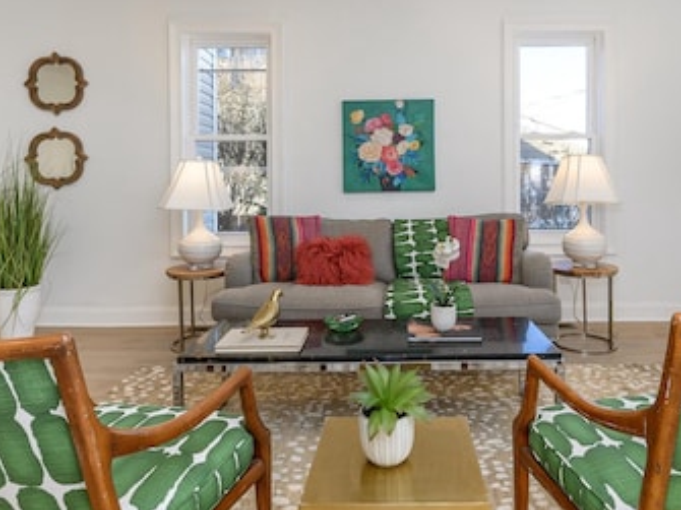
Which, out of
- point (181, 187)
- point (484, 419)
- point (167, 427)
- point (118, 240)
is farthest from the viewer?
point (118, 240)

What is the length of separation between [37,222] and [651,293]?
4479 millimetres

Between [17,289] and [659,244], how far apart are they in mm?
4594

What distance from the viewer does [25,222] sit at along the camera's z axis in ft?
13.6

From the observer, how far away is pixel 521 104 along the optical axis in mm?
4330

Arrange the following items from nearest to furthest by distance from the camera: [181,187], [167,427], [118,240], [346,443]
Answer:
[167,427] → [346,443] → [181,187] → [118,240]

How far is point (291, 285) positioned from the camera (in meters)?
3.62

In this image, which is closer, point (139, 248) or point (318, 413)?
point (318, 413)

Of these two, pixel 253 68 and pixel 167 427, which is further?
pixel 253 68

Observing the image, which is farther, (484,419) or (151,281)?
(151,281)

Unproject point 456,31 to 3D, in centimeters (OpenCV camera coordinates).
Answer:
(88, -168, 417)

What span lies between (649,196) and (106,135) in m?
4.11

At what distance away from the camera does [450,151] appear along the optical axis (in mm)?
4274

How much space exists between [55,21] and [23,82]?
0.52m

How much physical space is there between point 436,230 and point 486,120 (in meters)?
1.03

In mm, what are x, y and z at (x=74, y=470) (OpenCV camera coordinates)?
(-476, 383, 1139)

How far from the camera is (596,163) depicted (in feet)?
12.0

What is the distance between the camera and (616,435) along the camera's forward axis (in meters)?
1.46

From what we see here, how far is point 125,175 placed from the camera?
448 cm

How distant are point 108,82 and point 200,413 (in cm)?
371

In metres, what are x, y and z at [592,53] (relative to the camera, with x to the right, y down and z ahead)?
(1.96, -1.56, 4.26)

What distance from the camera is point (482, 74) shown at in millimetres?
4193

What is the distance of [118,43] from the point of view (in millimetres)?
4361
